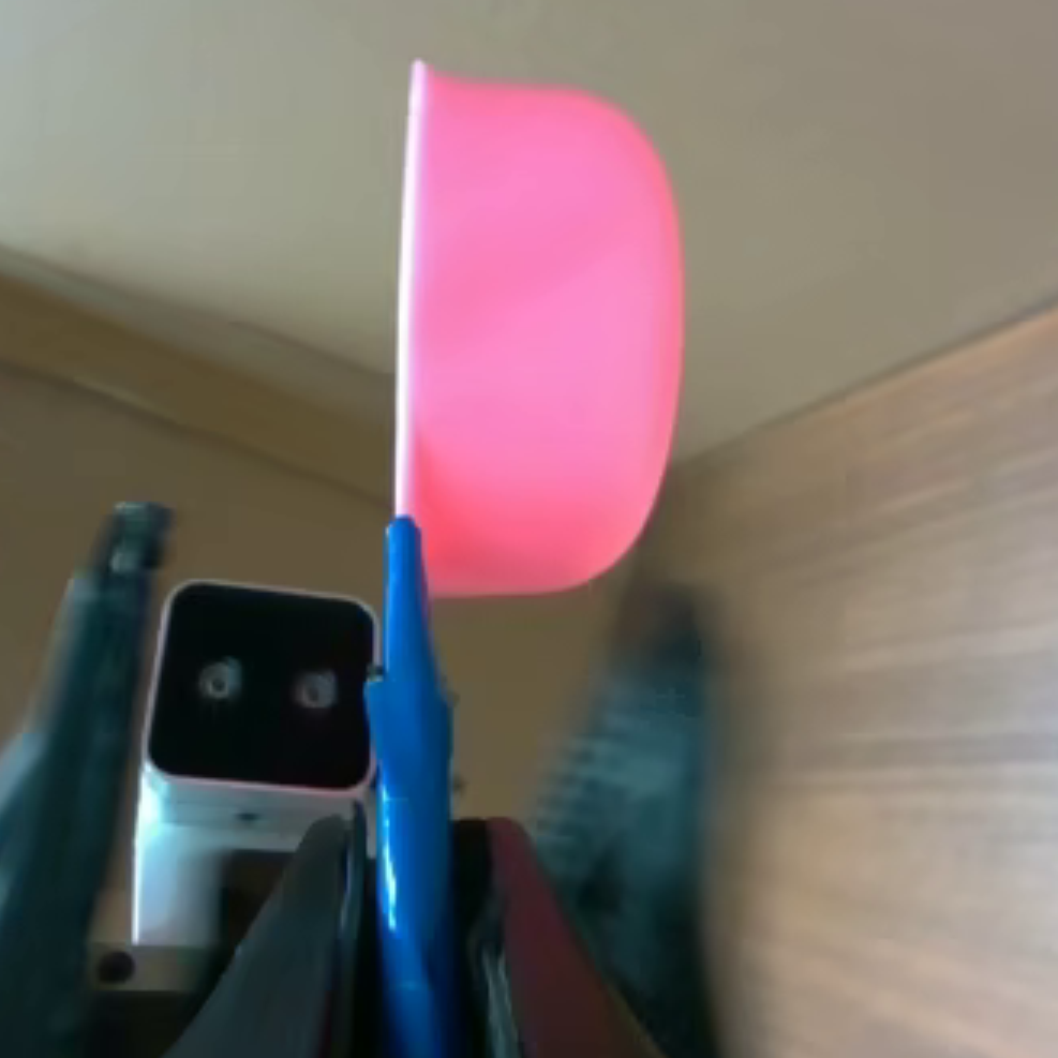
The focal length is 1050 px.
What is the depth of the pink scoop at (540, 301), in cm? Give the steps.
Actual span ≈ 6.3 cm
Edges: (534, 589), (545, 87)
Apparent span = √((545 − 534)² + (589 − 87)²) = 502 px
Depth = focal length × actual span / apparent span = 1050 × 6.3 / 502 = 13.2 cm
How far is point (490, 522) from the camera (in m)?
0.122
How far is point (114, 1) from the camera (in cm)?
54.5
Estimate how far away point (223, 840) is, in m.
0.184
